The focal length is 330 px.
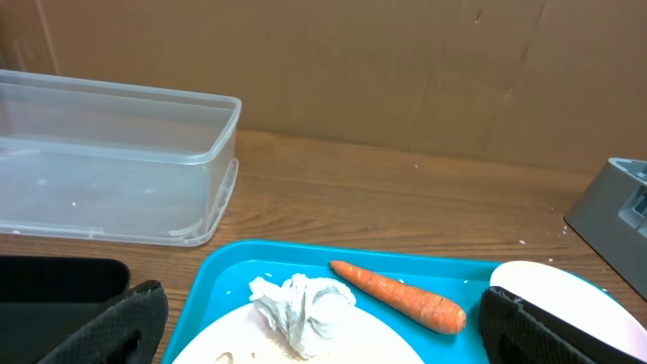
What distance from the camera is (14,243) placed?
305 millimetres

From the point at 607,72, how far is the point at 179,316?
0.737m

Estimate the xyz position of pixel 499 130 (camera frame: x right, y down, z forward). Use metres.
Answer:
(0.330, -0.098, 0.615)

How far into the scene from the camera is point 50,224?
31.4cm

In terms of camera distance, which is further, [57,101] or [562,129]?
[562,129]

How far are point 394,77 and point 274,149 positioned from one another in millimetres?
240

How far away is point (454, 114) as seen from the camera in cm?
59.8

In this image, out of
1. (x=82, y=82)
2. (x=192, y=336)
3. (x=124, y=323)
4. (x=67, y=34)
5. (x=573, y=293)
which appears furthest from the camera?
(x=67, y=34)

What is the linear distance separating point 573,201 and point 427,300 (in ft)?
1.410

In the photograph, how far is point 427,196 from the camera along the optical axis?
0.492m

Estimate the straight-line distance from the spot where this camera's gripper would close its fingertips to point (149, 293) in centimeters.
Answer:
4.7

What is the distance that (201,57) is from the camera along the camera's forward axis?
1.792 feet

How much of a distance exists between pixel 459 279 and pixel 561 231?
0.229 m

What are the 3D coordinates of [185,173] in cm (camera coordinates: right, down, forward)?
(-11.8, -0.8, 27.9)

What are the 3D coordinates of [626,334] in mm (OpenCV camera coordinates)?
(243, 122, 262)

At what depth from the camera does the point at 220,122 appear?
1.393ft

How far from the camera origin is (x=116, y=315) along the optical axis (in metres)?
0.073

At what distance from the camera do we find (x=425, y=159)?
61.0 centimetres

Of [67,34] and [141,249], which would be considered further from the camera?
[67,34]

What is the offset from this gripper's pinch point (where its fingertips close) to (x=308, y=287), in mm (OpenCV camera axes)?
(-11, 45, 151)

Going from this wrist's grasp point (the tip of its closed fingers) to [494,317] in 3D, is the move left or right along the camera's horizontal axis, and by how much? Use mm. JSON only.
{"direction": "right", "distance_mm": 47}

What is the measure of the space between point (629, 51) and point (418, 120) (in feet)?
1.174

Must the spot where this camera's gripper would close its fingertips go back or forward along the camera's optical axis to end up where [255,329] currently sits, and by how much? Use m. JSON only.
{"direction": "forward", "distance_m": 0.158}

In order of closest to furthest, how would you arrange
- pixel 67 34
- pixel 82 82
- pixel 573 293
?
1. pixel 573 293
2. pixel 82 82
3. pixel 67 34

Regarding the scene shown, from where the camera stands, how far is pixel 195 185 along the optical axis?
0.952 ft

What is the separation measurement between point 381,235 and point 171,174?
0.241 meters

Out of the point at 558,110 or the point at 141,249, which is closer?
the point at 141,249
